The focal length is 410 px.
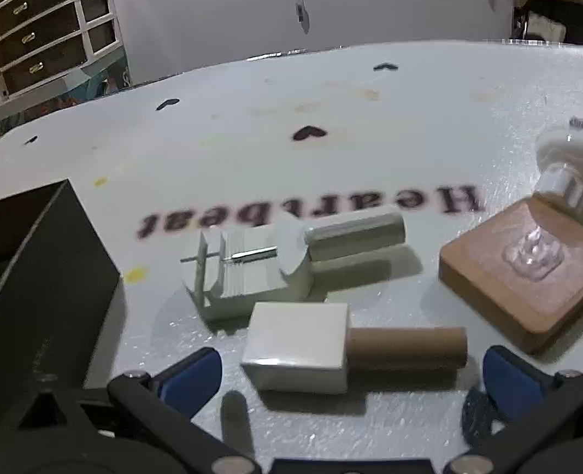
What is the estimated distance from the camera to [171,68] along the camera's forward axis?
109.7 cm

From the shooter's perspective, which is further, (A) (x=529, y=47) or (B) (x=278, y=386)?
(A) (x=529, y=47)

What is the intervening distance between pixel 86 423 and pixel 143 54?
123.2 centimetres

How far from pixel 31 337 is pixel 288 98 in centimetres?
31.7

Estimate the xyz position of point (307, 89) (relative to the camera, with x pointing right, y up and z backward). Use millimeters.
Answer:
(13, 149, -393)

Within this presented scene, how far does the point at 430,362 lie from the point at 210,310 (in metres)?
0.099

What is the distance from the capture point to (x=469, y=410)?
129 mm

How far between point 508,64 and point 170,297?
1.388 feet

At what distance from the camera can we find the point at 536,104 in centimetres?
30.3

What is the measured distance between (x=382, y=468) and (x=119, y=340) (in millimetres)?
172

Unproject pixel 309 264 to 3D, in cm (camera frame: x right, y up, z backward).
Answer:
(0.8, -1.3, -18.3)

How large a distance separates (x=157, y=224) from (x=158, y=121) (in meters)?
0.197

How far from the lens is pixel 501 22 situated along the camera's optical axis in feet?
2.902

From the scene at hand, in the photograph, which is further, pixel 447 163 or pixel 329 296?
pixel 447 163

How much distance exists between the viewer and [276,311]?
6.16 inches

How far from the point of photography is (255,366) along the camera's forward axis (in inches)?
5.54

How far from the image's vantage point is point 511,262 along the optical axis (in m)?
0.158

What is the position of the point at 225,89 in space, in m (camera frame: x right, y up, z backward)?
(-0.079, 0.167, -0.442)

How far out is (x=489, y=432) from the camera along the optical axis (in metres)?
0.120

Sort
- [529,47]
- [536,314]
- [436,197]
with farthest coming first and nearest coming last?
[529,47] → [436,197] → [536,314]

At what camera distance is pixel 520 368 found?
3.64 inches

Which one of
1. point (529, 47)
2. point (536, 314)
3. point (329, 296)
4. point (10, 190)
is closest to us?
point (536, 314)
